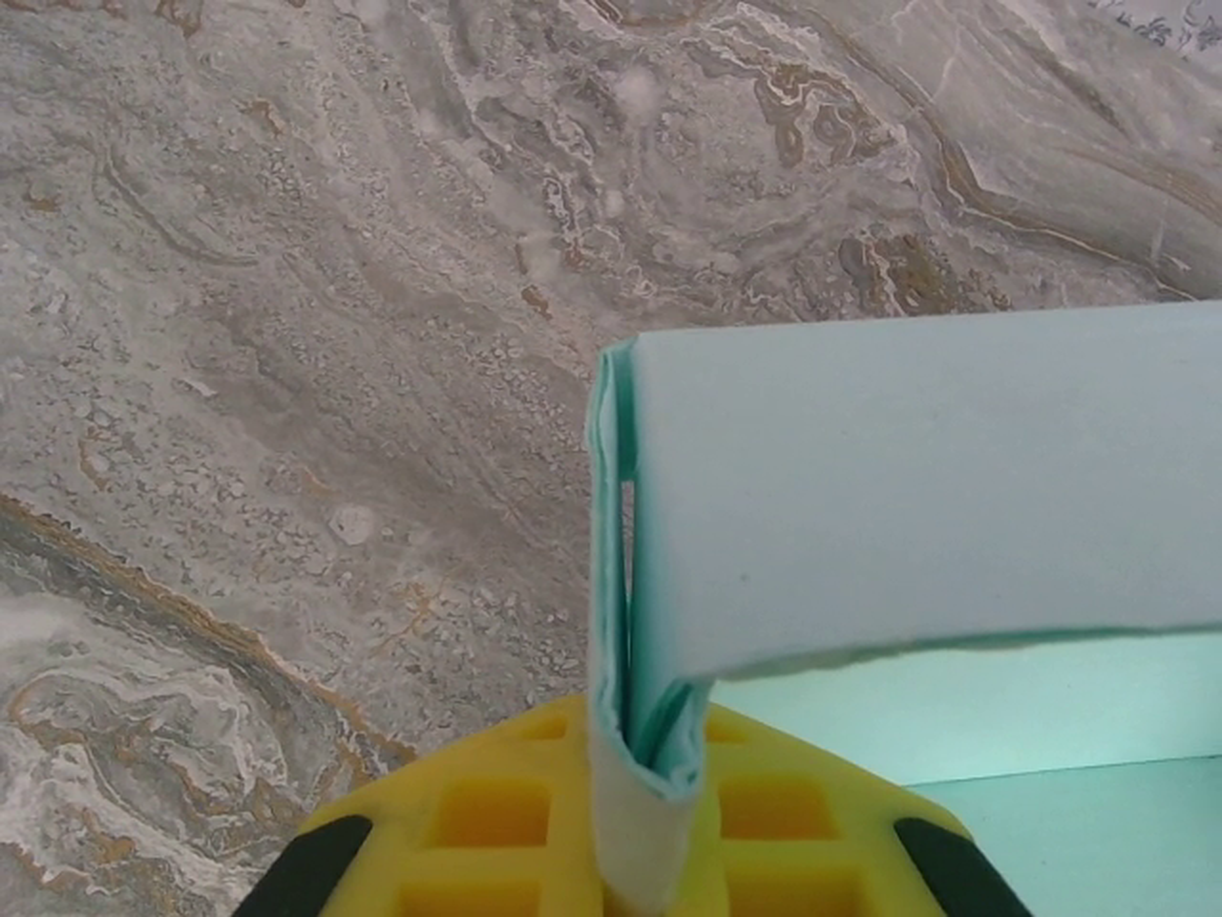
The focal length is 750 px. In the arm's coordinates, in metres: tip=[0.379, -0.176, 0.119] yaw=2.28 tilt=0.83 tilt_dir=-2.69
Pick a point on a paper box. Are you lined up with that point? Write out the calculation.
Paper box: pixel (917, 478)
Where the gripper would land if lowered vertically: (520, 737)
Error right in the image ≈ 0.017 m
Error up in the image ≈ 0.023 m
Image right, in the arm's axes = (cos(yaw), sin(yaw)) = (cos(2.28), sin(2.28)) = (-0.651, 0.759)
Image up, in the arm's axes = (-sin(yaw), cos(yaw)) = (-0.759, -0.651)
Move = error right × image right + error up × image up = 0.017 × (-0.651, 0.759) + 0.023 × (-0.759, -0.651) = (-0.029, -0.002) m
Goal = tip + move = (0.379, -0.176) + (-0.029, -0.002) = (0.350, -0.178) m
Length of the move = √((-0.029)² + (-0.002)²) = 0.029 m
Lined up (within 0.02 m)? 0.029 ≥ 0.02, so no
